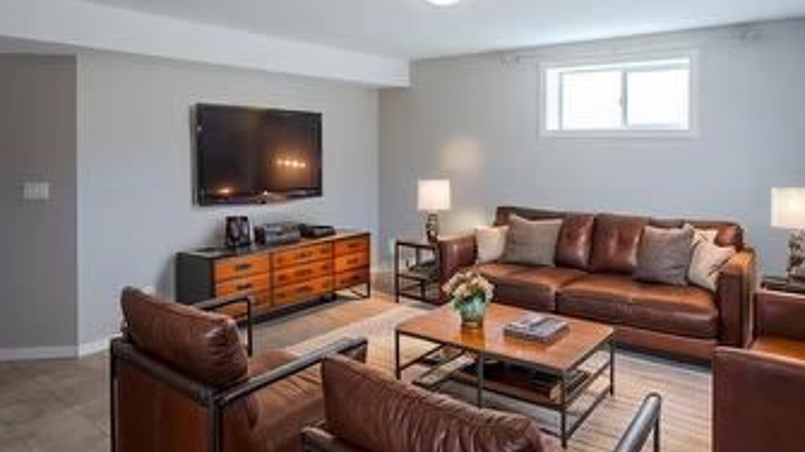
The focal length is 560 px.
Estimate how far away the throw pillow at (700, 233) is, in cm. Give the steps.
Edge pixels: (683, 227), (718, 232)
True size ~ 26.4 cm
Size in pixels = sqrt((718 - 683)**2 + (232 - 227)**2) = 35 px
Depth = focal length * true size / size in pixels = 560 * 26.4 / 35 = 422.4 cm
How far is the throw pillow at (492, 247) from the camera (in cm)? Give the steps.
Edge pixels: (490, 226), (490, 263)
True size ~ 32.7 cm
Size in pixels = 263 - 226 = 37 px
Depth = focal length * true size / size in pixels = 560 * 32.7 / 37 = 494.9 cm
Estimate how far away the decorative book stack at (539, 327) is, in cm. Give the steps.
Edge pixels: (505, 325), (566, 331)
True size ~ 32.7 cm
Size in pixels = sqrt((566 - 505)**2 + (331 - 325)**2) = 61 px
Depth = focal length * true size / size in pixels = 560 * 32.7 / 61 = 300.2 cm
